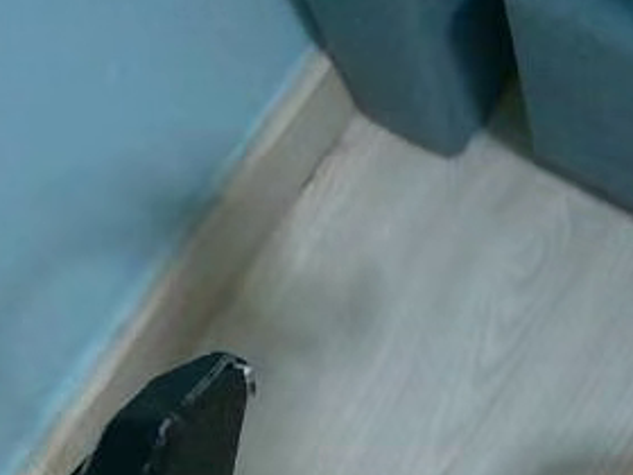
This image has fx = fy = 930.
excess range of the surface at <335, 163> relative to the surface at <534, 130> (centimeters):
15
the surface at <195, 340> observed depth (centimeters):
64
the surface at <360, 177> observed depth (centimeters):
67
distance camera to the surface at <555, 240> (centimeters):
61
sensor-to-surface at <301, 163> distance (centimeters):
63
